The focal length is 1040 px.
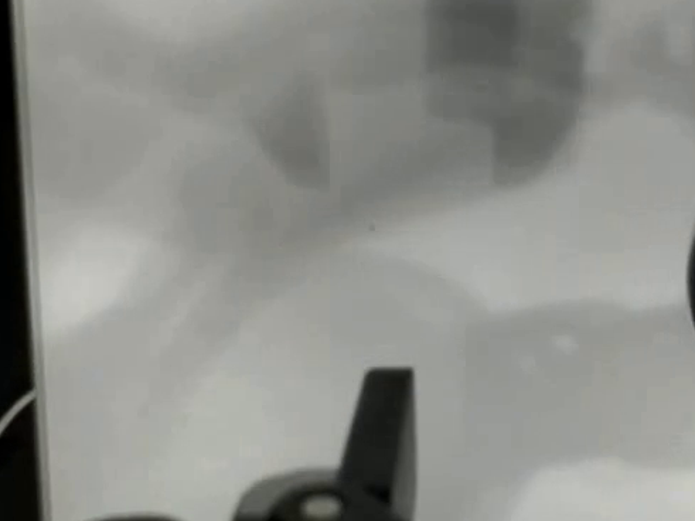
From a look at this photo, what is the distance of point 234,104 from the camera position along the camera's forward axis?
0.722ft

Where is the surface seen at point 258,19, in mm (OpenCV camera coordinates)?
(-17, -48, 215)

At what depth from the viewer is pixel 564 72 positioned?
8.30 inches

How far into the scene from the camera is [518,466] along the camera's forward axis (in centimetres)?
23.4

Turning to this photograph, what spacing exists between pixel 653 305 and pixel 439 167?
5.6cm

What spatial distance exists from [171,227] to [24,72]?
0.138 ft

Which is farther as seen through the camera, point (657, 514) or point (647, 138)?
point (657, 514)

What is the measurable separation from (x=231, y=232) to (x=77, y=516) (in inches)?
3.05

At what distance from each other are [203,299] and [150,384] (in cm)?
2.3

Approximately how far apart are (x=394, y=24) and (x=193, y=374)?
0.088m

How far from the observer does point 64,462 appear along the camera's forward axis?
0.245m

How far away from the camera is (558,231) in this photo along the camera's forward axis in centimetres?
21.9

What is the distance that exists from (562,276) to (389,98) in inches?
2.09

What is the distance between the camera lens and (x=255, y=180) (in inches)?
8.80

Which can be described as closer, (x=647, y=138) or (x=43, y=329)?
(x=647, y=138)

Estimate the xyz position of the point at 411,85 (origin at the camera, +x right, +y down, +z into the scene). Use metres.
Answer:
(0.013, -0.036, 0.215)

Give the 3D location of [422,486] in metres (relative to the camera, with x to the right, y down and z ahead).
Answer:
(0.017, 0.052, 0.237)

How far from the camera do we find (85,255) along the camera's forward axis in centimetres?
23.2

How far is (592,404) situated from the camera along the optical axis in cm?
22.8

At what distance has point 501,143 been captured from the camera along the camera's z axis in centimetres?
21.6
